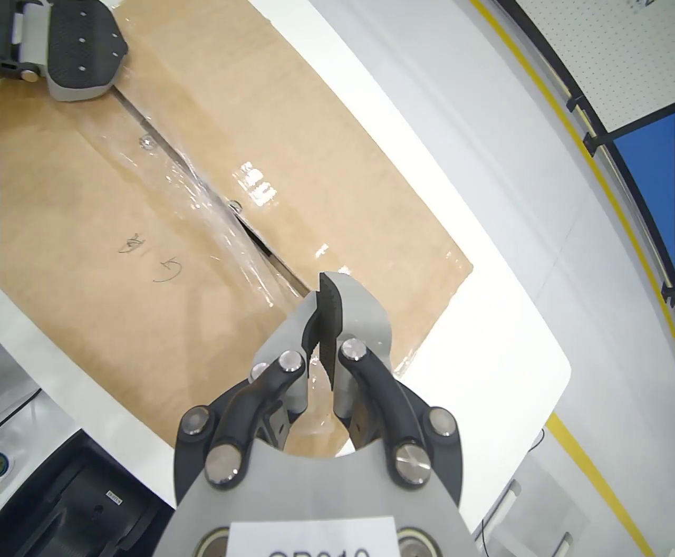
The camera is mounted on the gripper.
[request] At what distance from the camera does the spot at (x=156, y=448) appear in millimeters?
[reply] 278 millimeters
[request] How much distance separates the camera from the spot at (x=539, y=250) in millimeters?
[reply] 1371 millimeters
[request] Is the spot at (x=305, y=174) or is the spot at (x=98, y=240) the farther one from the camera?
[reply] The spot at (x=305, y=174)
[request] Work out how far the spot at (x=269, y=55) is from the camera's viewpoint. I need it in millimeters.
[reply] 179 millimeters
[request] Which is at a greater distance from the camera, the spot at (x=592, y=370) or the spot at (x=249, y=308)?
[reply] The spot at (x=592, y=370)
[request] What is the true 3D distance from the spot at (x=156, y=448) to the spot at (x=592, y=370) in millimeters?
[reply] 2189 millimeters
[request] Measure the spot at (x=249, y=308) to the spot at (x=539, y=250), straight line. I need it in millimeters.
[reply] 1725 millimeters
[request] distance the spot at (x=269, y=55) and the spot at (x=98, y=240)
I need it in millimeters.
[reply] 173 millimeters
